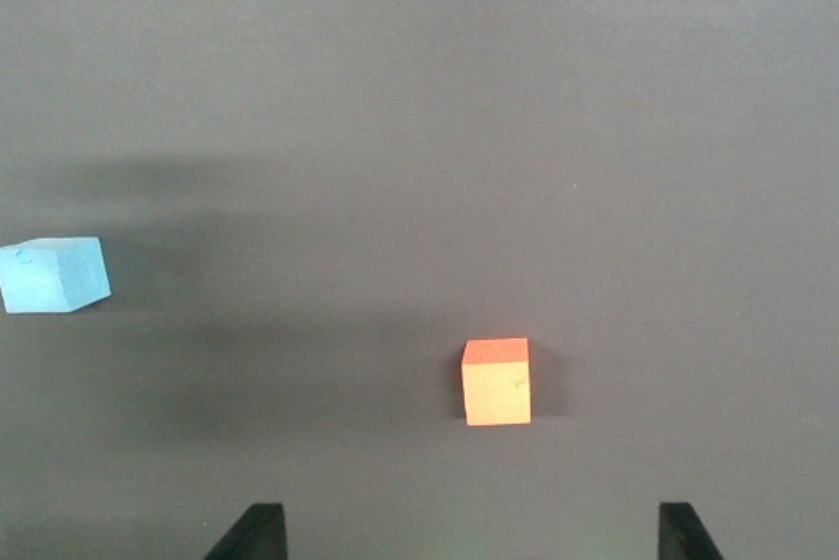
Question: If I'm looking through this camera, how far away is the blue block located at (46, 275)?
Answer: 56.8 cm

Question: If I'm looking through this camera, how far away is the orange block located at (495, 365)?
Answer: 58.3 cm

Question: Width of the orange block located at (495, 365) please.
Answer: 6.1 cm

